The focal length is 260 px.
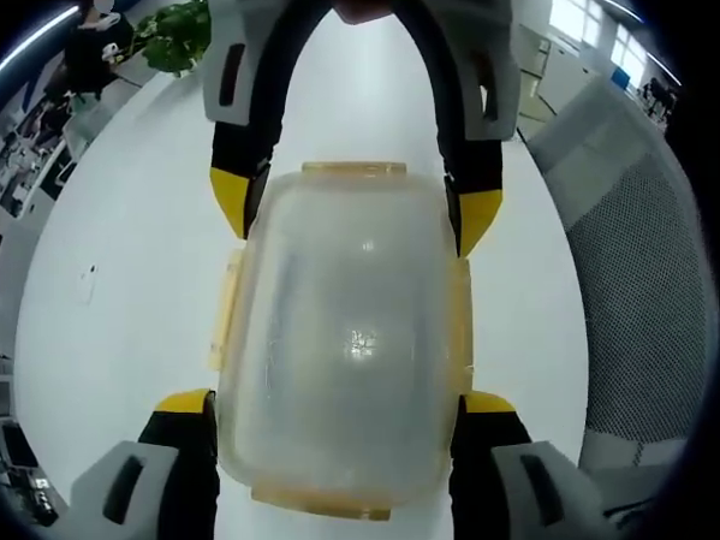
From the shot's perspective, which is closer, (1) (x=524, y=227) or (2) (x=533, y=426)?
(2) (x=533, y=426)

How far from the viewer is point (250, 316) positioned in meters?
0.144

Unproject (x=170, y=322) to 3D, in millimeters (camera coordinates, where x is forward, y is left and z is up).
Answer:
(175, 167, -46)

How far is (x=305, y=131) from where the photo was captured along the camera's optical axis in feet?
0.846

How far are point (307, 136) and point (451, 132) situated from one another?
0.216m

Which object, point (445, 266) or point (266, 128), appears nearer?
point (266, 128)

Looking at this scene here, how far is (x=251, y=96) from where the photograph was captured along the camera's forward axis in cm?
7.8

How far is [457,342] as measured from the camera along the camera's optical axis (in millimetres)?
134

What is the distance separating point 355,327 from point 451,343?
5.6 centimetres

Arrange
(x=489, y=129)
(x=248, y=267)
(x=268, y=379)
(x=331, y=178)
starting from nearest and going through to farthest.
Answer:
(x=489, y=129) < (x=268, y=379) < (x=248, y=267) < (x=331, y=178)

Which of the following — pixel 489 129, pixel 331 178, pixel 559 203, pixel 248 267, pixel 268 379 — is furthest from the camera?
pixel 559 203

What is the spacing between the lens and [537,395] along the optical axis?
0.142 metres

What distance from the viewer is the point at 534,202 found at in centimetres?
21.0

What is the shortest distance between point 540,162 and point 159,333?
46.7cm

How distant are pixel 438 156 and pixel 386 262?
0.149 metres

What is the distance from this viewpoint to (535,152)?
0.249 metres

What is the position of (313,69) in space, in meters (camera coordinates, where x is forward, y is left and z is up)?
(0.341, 0.077, 0.355)

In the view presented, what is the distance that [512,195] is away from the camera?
0.699ft

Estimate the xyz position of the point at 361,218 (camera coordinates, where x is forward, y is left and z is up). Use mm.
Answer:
(168, -1, 34)

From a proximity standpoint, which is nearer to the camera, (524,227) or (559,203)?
(524,227)

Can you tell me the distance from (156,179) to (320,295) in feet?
1.022

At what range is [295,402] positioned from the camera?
0.409 ft
